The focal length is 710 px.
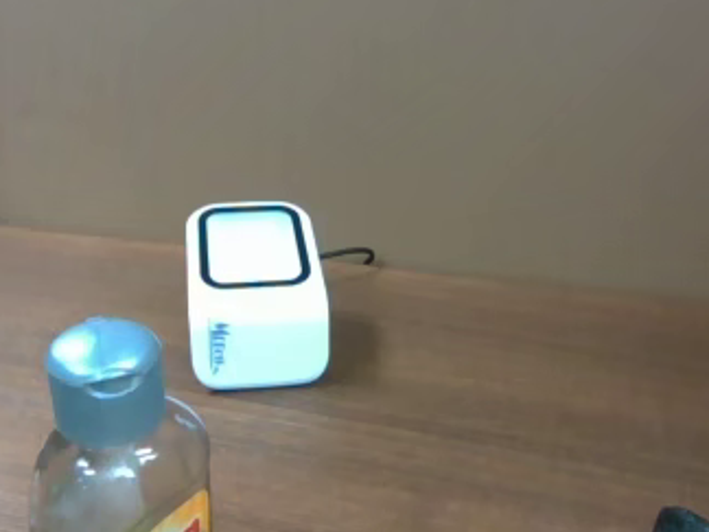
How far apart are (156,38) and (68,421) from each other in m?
0.49

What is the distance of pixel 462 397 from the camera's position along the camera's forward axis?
46.5 centimetres

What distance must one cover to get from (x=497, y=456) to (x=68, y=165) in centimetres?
49.1

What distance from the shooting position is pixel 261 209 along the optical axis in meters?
0.52

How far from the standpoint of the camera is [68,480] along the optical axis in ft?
0.63

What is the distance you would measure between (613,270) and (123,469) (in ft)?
1.68

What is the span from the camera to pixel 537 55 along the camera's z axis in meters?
0.56

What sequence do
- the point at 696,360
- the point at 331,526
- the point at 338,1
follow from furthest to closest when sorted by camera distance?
the point at 338,1
the point at 696,360
the point at 331,526

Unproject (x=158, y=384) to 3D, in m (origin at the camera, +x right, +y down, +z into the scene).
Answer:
(-0.054, 0.033, 0.193)

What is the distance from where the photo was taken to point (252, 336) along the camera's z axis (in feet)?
1.46

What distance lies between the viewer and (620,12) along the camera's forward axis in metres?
0.53

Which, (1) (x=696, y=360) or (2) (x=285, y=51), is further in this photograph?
(2) (x=285, y=51)

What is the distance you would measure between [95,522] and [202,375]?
0.845ft

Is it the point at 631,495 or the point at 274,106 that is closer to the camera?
the point at 631,495

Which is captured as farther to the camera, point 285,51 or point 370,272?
point 370,272

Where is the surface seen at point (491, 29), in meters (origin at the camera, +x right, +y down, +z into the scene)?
(0.103, -0.180, 0.554)

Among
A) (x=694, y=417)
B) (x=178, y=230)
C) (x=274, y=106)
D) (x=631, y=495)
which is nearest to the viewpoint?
(x=631, y=495)

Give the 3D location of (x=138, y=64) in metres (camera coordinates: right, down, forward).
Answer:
(-0.191, -0.178, 0.618)

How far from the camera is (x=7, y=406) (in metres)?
0.43

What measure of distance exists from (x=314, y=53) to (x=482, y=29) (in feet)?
0.44

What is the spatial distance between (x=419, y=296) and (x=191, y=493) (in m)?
0.40

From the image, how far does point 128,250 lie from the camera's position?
0.66m

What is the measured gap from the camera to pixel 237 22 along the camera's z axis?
1.928 ft
